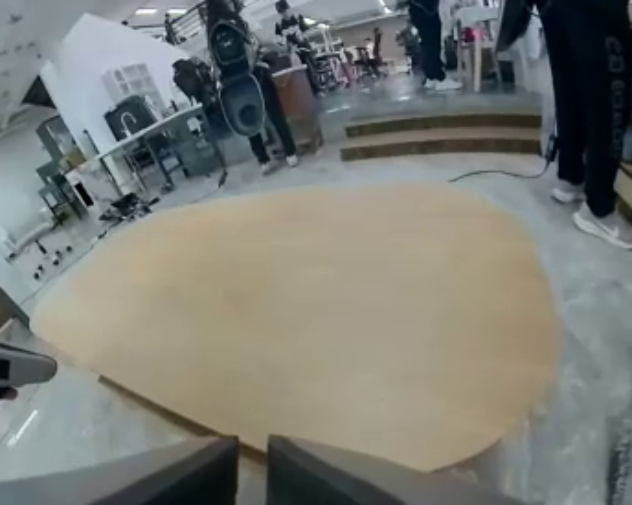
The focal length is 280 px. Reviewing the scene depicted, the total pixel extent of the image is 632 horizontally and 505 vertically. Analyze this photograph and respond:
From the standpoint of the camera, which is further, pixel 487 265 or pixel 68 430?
pixel 68 430

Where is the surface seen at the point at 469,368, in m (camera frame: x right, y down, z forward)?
(0.123, 0.084, 0.200)

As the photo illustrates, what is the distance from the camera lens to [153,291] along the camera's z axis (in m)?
0.379

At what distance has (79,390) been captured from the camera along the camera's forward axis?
73.7 cm

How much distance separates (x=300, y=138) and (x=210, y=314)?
8.133ft

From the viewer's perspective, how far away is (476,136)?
184.9 cm

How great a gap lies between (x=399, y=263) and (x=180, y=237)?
0.423 meters

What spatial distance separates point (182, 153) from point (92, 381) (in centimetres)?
307.1

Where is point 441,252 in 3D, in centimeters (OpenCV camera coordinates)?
(14.5, -0.3, 32.3)

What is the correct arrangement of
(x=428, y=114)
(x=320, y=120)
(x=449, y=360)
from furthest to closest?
1. (x=320, y=120)
2. (x=428, y=114)
3. (x=449, y=360)

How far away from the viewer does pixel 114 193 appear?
11.633 feet

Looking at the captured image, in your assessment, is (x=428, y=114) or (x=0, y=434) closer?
(x=0, y=434)

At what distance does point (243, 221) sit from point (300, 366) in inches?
13.73

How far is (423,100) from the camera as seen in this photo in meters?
2.396

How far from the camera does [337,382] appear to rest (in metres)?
0.208

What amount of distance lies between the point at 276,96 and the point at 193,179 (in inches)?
62.70

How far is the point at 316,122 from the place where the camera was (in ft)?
8.479

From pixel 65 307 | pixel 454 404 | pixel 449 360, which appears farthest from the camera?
pixel 65 307

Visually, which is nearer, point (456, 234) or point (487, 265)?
point (487, 265)

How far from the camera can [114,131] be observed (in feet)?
10.794

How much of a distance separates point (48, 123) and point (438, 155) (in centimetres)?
602.4

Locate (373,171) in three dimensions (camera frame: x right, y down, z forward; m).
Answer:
(0.381, -0.525, 1.855)

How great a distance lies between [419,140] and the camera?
197.1 centimetres
